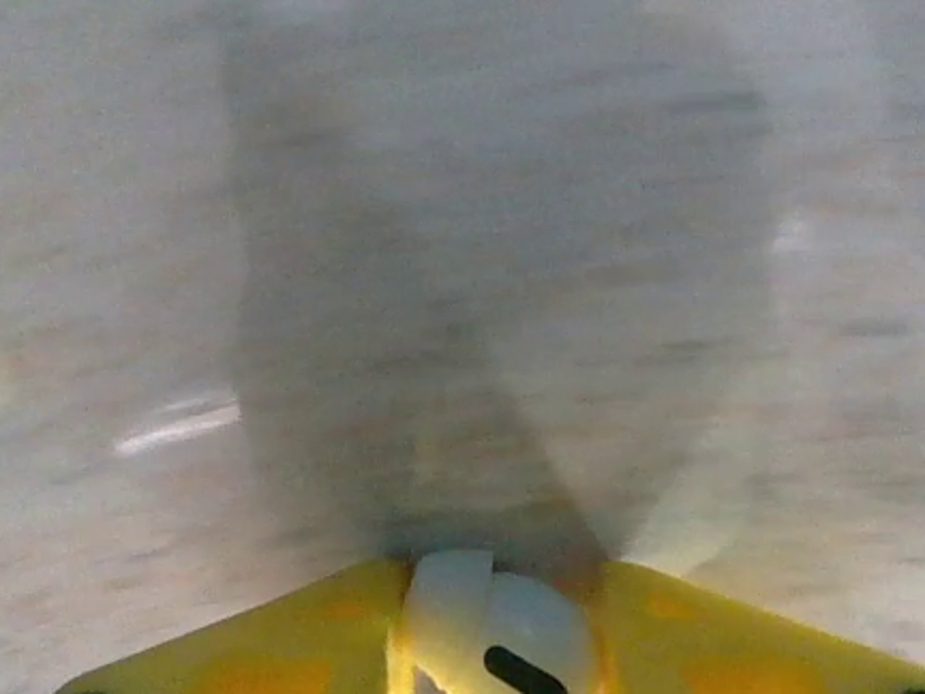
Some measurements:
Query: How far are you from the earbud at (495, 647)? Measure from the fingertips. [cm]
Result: Close to 1.3 cm.
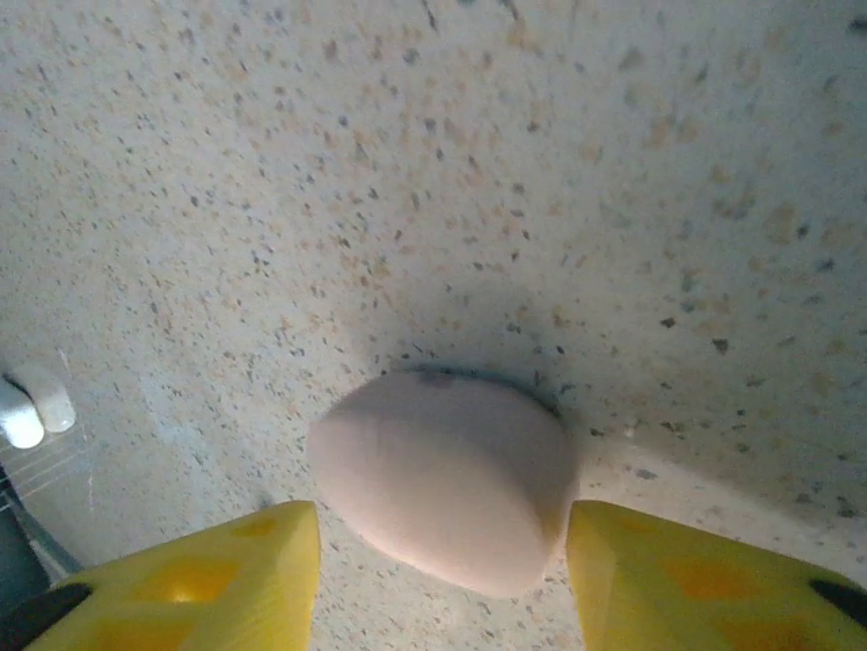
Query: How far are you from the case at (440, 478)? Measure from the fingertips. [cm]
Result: Close to 0.9 cm.
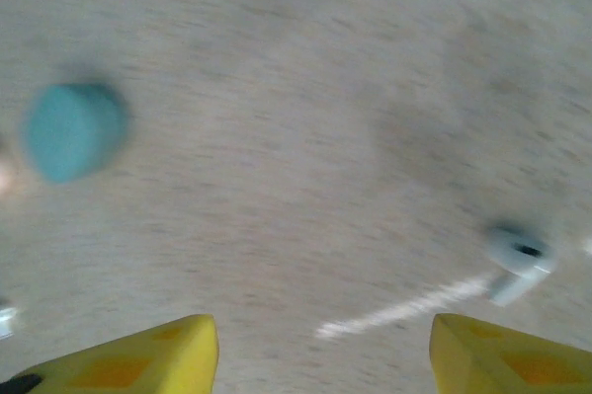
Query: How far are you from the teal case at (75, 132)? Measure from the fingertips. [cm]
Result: Close to 16.3 cm.
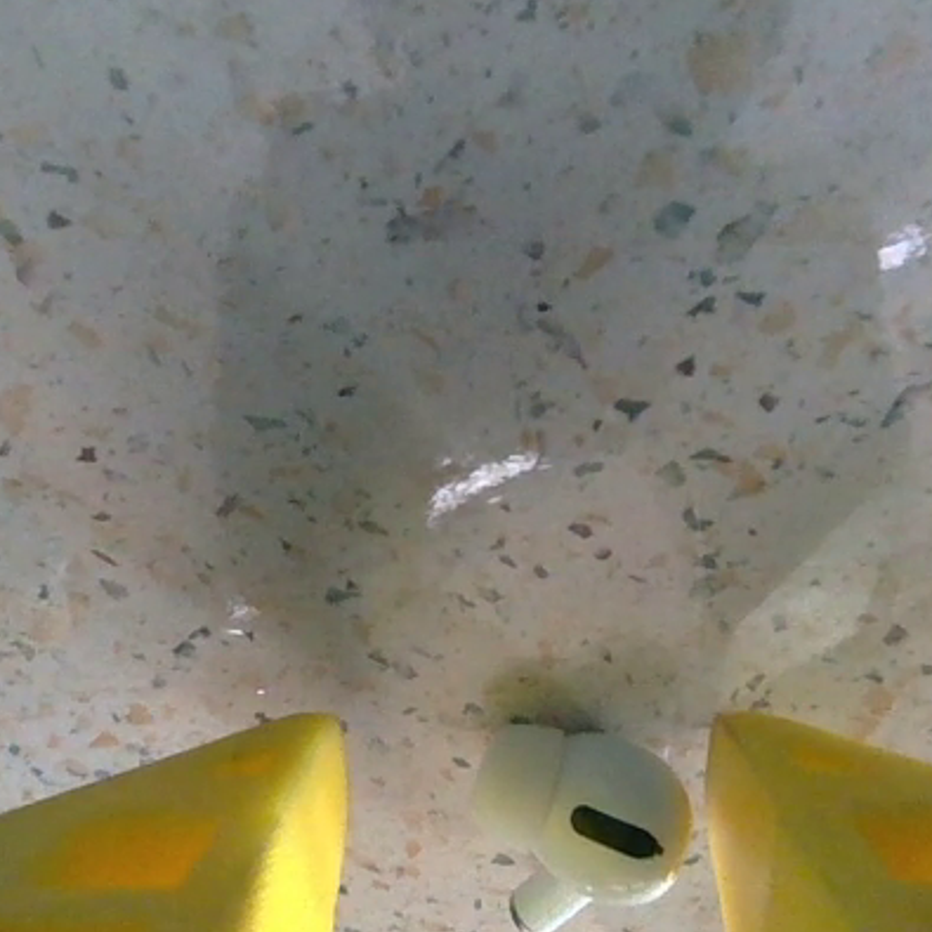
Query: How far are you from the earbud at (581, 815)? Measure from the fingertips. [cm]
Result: Close to 0.8 cm.
